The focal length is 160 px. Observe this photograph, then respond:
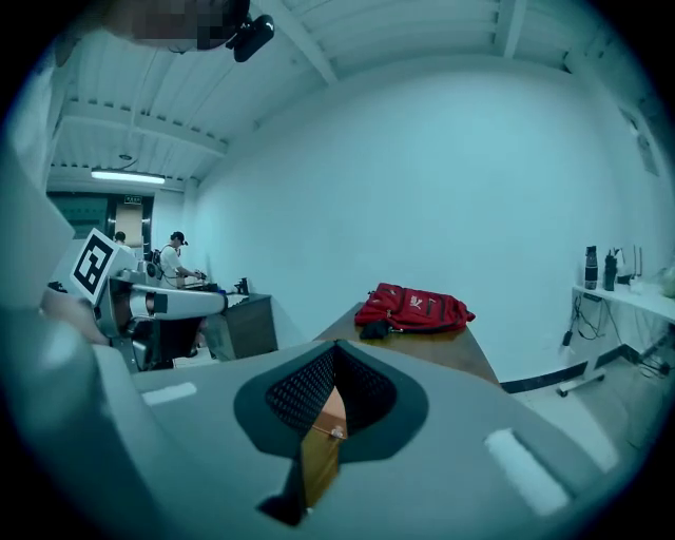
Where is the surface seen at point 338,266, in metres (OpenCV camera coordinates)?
(-0.004, -0.008, 1.102)

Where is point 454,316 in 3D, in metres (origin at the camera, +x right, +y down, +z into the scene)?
(0.488, 0.209, 0.572)

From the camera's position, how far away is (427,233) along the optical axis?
0.837 metres

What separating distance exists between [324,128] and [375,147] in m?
0.509

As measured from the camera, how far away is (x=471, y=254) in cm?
73.3

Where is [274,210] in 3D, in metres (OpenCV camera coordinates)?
(-0.573, -0.513, 1.330)

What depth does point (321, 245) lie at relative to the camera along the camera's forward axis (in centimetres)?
114.9

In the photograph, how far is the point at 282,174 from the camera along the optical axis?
1263 mm

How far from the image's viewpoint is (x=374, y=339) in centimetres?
55.9

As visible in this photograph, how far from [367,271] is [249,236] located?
4.186 ft

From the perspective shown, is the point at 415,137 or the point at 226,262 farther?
the point at 226,262

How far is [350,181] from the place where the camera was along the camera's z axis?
1007 mm

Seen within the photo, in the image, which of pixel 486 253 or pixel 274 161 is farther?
pixel 274 161

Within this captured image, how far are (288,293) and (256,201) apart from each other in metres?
0.974

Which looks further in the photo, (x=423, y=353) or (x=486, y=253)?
(x=486, y=253)

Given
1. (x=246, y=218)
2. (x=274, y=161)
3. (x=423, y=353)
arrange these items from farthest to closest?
1. (x=246, y=218)
2. (x=274, y=161)
3. (x=423, y=353)

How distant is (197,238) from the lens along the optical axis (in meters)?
2.275

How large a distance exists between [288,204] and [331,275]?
709mm

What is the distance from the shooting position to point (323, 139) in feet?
3.481

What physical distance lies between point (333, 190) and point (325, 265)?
54.1 cm

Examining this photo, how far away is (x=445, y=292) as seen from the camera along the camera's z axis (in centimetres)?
81.1

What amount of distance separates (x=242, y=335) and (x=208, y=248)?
1.751m

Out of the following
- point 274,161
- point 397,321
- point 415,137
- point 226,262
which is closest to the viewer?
point 397,321
